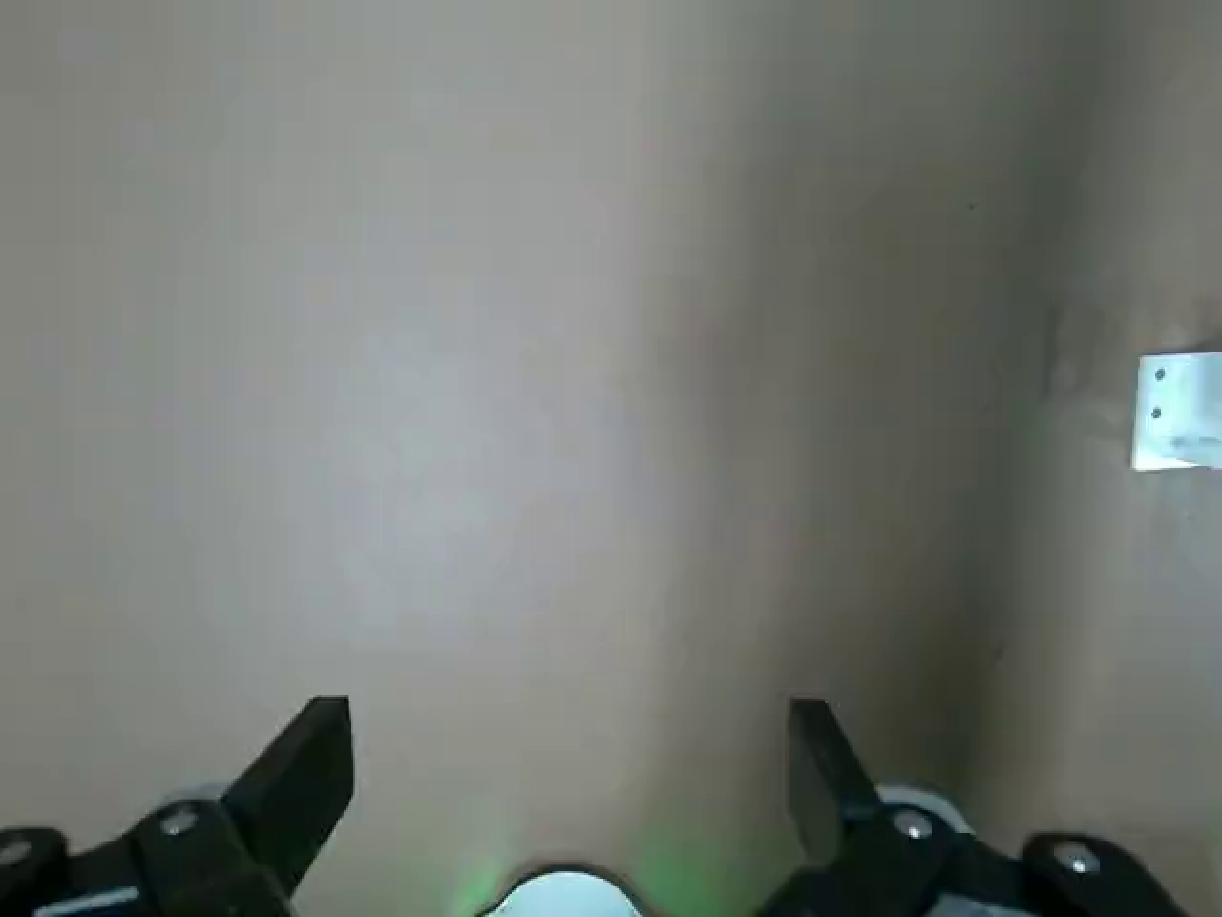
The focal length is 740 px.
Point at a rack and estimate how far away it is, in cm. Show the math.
Position in the image: (1180, 407)
Edges: (1176, 352), (1176, 469)
Size in the image = 469 - 352 = 117 px
Real size ≈ 10.2 cm
Depth = focal length · real size / size in the image = 740 · 10.2 / 117 = 64.5 cm
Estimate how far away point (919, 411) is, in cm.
62.5
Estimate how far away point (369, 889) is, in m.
0.696
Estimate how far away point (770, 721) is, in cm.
67.9
